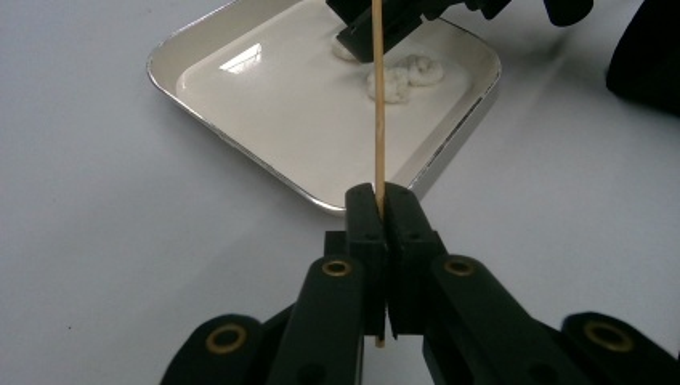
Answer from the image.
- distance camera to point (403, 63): 20.4 cm
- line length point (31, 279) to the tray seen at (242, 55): 14.9 cm
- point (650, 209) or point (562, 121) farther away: point (562, 121)
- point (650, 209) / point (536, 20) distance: 16.1 cm
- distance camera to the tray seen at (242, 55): 20.6 cm
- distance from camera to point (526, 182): 17.6 cm
